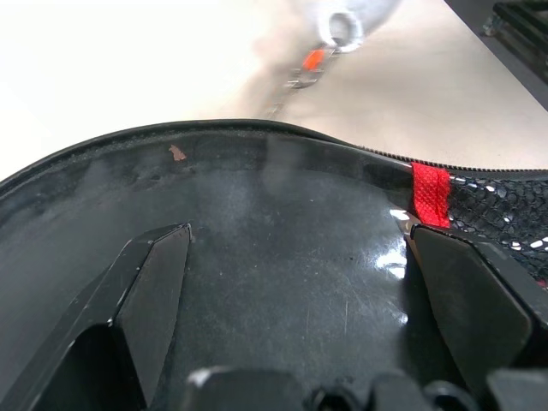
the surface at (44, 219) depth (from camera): 10.8 cm
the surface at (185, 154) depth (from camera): 12.3 cm
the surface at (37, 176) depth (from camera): 11.1 cm
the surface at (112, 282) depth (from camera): 6.6 cm
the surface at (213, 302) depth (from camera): 9.5 cm
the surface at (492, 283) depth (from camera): 6.6 cm
